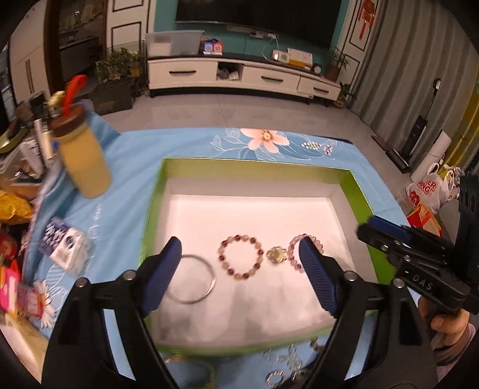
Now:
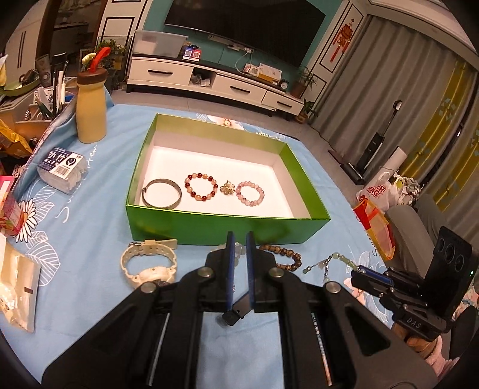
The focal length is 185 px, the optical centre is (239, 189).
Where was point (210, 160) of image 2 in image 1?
[247, 206]
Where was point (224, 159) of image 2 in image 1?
[270, 201]
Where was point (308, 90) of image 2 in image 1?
[343, 72]
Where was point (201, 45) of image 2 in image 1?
[221, 37]
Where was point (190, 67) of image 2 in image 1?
[214, 62]
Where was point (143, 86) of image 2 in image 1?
[166, 89]
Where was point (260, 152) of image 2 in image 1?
[317, 185]
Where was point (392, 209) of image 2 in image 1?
[443, 209]
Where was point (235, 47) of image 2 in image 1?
[258, 35]
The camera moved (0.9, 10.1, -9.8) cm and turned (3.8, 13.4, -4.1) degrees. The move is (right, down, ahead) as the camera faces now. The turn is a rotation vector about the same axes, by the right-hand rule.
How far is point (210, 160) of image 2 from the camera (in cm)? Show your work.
Same point in image 1: (247, 206)
Lens distortion: small
Without the rotation = (247, 206) rotated by (-3.8, -13.4, 4.1) degrees = (201, 218)
Shift in y = 218 - 160 = 58 px
Pixels from centre = 218 - 189 = 29 px
Depth = (focal length * move down - pixels from centre * move ahead) / shift = (185 * 10.1 - 29 * (-9.8)) / 58 = (1868.5 - (-284.2)) / 58 = 2152.7 / 58 = 37.1 cm
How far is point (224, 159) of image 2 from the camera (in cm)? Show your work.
Same point in image 1: (270, 201)
Lens distortion: small
Without the rotation = (270, 201) rotated by (-3.8, -13.4, 4.1) degrees = (225, 214)
Shift in y = 214 - 159 = 55 px
Pixels from centre = 214 - 189 = 25 px
Depth = (focal length * move down - pixels from centre * move ahead) / shift = (185 * 10.1 - 25 * (-9.8)) / 55 = (1868.5 - (-245)) / 55 = 2113.5 / 55 = 38.4 cm
